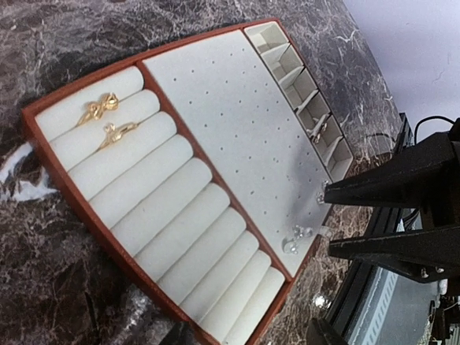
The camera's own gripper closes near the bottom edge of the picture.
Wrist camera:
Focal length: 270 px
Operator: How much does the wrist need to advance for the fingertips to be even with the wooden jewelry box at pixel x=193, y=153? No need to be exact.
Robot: approx. 0.06 metres
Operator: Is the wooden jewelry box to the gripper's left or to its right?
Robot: left
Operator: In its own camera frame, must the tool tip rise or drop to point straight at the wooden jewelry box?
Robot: up
